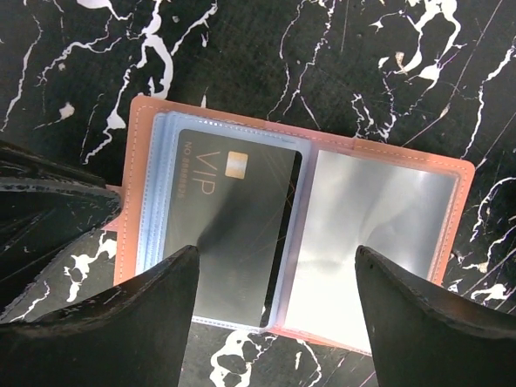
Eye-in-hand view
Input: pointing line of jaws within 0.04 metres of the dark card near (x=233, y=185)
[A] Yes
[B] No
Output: [A]
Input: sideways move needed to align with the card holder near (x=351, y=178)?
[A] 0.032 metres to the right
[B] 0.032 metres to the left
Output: [A]
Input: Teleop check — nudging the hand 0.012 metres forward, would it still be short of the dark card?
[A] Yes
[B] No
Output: [A]
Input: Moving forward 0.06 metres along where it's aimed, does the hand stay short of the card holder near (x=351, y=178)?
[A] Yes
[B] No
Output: [B]
